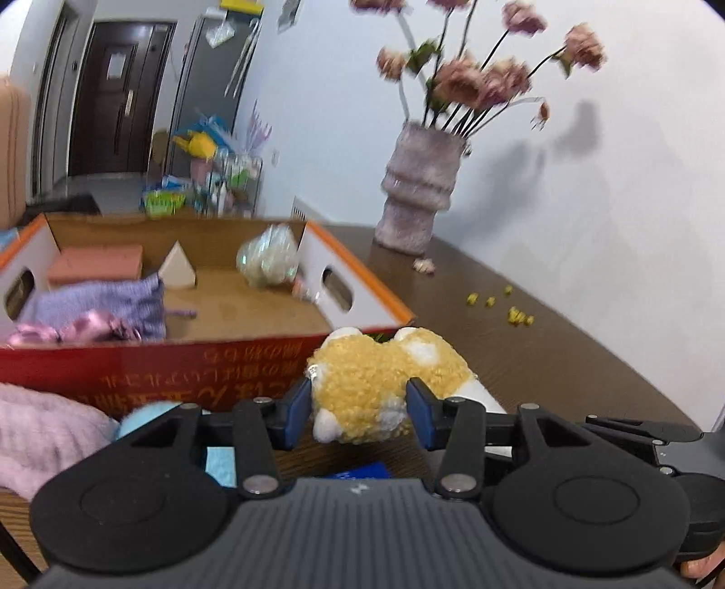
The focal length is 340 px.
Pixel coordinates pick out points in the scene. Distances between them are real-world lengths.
[request] The spot at <218, 67> from the spot at <628, 202>, distance?
[reply] 114.9 inches.
[request] camera to the spot at <457, 331> distance pls
[reply] 15.9 inches.
[request] Estimate the distance between the camera and the spot at <296, 50>.
[reply] 58.9 inches.
[request] Estimate the distance that separates the spot at <583, 361> and the spot at <457, 331>.
[reply] 8.8 inches.
[request] which is deeper the spot at <628, 202> or the spot at <218, 67>
[reply] The spot at <218, 67>.
[request] For this image, determine the depth of the spot at <356, 52>.
[reply] 41.9 inches.
[request] What's the depth to the spot at <583, 361>?
[reply] 16.8 inches.
[request] depth of the spot at <456, 87>
[reply] 14.4 inches.
